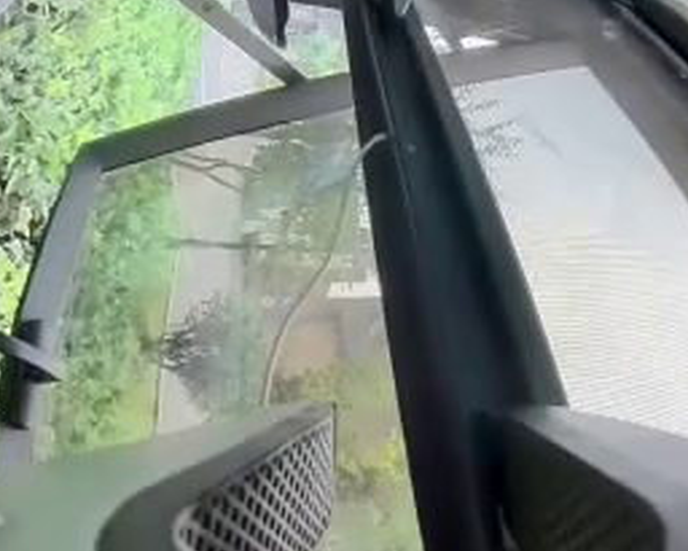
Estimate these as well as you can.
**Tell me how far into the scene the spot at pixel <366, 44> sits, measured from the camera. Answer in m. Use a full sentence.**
In this image, the depth of the spot at pixel <366, 44> is roughly 0.163 m.

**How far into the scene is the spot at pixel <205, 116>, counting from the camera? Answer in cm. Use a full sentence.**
The spot at pixel <205, 116> has a depth from the camera of 52.5 cm.

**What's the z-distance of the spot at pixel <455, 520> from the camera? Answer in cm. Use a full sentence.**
From the viewpoint of this photo, the spot at pixel <455, 520> is 9.6 cm away.

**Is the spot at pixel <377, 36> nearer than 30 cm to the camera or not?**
yes

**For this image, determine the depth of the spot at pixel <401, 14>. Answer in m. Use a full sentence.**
In this image, the depth of the spot at pixel <401, 14> is roughly 0.185 m.

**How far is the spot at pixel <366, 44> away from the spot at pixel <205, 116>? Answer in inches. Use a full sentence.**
Taking depth into account, the spot at pixel <366, 44> and the spot at pixel <205, 116> are 16.8 in apart.

